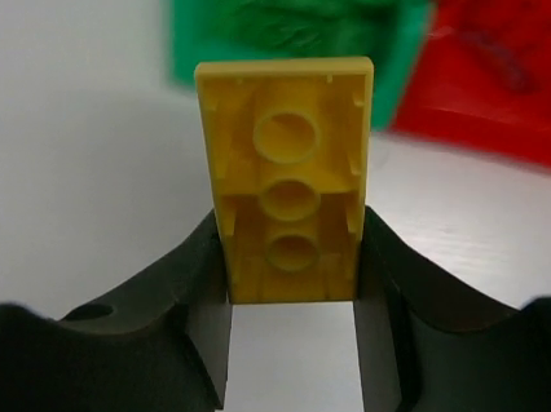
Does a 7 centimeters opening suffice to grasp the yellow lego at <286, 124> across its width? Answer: yes
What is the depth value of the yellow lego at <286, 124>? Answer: 10.0 centimeters
